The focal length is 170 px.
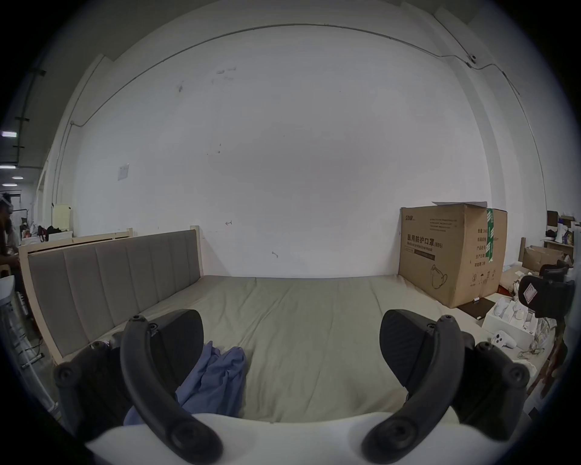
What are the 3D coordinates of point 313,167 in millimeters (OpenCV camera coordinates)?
(151, -445, 1111)

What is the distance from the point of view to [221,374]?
1.030 feet

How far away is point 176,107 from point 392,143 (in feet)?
6.40

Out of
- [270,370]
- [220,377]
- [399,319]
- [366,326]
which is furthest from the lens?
[366,326]

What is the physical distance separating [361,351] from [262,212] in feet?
3.23

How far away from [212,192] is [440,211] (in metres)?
1.47

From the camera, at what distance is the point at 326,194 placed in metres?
1.12

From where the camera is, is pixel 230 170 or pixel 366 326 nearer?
pixel 366 326

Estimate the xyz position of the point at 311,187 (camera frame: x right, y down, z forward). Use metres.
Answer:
(0.136, -0.307, 1.124)

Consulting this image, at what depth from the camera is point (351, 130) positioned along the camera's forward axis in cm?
106.2

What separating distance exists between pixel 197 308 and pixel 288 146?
1.13 meters

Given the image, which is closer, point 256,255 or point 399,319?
point 399,319

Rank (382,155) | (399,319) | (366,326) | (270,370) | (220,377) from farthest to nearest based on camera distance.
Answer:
(382,155)
(366,326)
(270,370)
(220,377)
(399,319)

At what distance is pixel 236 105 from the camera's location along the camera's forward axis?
1.10 metres

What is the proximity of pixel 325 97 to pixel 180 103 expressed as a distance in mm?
1346

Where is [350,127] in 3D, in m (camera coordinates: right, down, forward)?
(0.437, -0.774, 1.060)

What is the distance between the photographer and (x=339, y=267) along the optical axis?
1156 millimetres

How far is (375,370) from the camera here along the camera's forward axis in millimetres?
336

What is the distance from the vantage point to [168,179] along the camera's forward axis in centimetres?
118.5

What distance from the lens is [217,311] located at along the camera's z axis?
2.261 ft

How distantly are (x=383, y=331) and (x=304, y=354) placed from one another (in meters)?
0.48

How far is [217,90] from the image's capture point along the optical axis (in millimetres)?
1096

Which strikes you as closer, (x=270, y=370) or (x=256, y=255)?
(x=270, y=370)
